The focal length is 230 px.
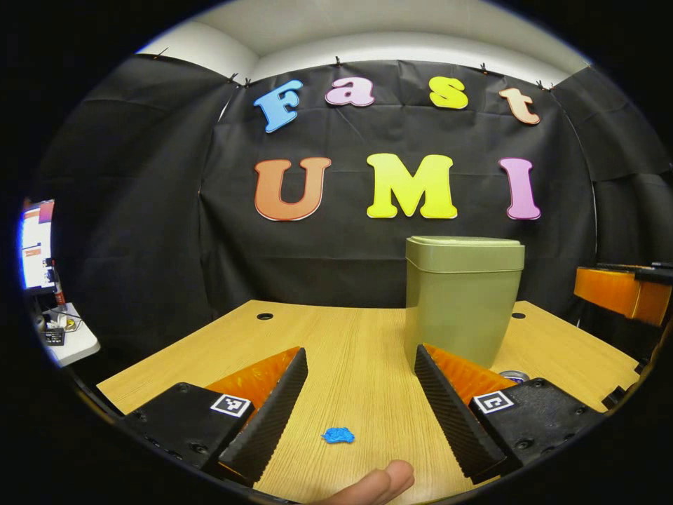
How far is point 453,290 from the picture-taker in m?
0.284

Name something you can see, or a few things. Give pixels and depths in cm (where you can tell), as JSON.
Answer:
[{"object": "wooden desk", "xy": [338, 344], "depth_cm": 48.2}, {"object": "small blue crumpled paper", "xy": [338, 435]}, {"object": "small white table", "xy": [68, 337]}, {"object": "olive-green bin", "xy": [463, 315], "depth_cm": 28.6}]

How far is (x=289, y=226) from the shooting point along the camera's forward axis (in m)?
0.809

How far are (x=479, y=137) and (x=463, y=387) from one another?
106.2cm

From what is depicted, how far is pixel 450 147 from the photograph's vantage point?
0.743 metres

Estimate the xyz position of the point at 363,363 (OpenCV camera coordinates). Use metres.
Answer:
(0.048, 0.251, 0.394)

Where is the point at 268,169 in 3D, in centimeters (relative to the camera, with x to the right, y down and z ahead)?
(-28.4, -37.8, 82.4)

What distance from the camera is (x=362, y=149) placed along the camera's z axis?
2.602 feet

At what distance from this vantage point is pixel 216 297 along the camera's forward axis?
85.9 cm

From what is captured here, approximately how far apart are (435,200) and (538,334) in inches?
25.02

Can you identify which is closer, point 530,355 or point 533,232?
point 530,355

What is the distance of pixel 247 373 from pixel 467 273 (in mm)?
295

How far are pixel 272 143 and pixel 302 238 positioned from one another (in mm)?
494

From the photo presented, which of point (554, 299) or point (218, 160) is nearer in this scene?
point (554, 299)

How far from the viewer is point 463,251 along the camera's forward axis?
0.273 m

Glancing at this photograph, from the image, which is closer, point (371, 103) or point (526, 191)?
point (526, 191)

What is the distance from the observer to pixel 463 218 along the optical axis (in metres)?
0.743

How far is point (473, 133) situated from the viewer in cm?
71.5
